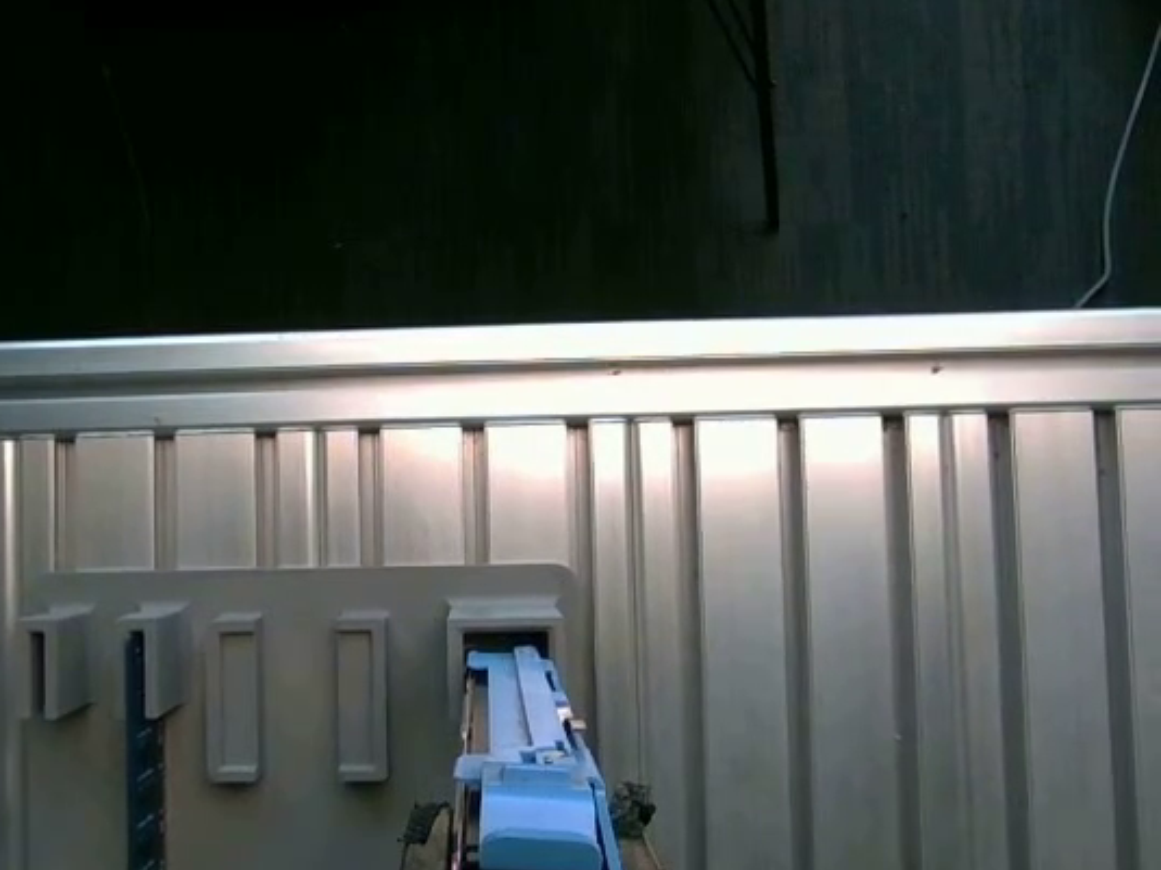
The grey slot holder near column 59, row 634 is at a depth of 30 centimetres.
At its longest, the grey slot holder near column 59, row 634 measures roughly 4 centimetres.
